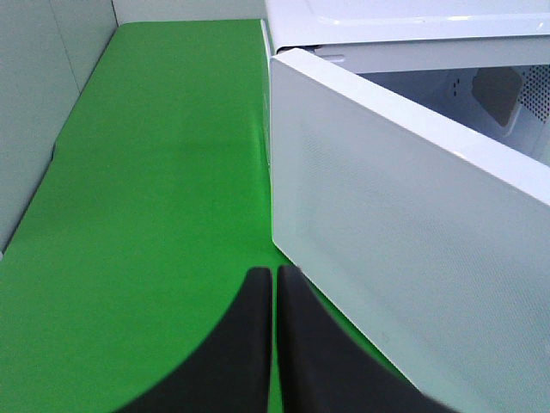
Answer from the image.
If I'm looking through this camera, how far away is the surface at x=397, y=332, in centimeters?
39.0 cm
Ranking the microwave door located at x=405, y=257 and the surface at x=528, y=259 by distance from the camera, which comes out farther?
the microwave door located at x=405, y=257
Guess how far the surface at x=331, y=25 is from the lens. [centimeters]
38.4 cm
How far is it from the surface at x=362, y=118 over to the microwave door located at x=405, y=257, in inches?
4.6 in
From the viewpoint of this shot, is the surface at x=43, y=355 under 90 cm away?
yes
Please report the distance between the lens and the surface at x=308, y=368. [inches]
2.8 in
